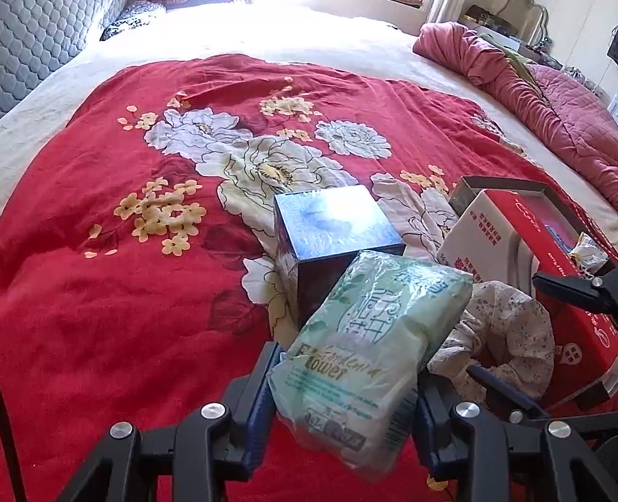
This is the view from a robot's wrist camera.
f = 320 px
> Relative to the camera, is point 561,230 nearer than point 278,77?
Yes.
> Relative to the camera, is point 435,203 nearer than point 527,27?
Yes.
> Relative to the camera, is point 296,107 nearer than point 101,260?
No.
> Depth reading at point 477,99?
762 mm.
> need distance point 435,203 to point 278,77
351 mm.
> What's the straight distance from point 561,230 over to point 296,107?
451 mm.
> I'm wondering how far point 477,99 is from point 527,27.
3110 mm.
